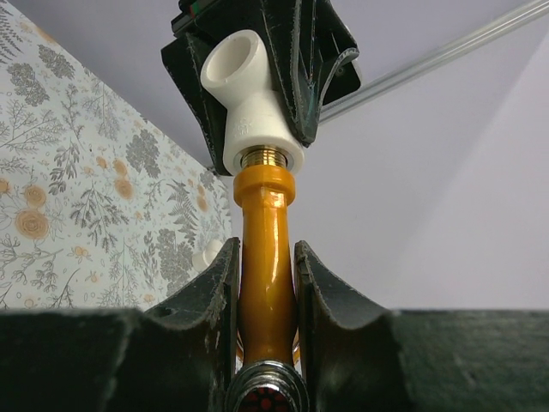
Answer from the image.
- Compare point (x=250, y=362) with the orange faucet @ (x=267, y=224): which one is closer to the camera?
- Point (x=250, y=362) is closer to the camera.
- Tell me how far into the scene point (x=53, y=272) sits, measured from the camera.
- 15.9 inches.
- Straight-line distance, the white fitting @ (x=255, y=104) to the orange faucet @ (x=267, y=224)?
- That's roughly 2.1 inches.
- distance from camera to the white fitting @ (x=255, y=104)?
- About 5.8 inches.
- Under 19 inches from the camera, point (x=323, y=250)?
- No
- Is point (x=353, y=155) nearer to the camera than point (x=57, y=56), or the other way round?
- The closer one is point (x=57, y=56).
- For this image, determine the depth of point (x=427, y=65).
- 31.1 inches.
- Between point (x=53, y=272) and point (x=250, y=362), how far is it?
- Around 15.7 inches.
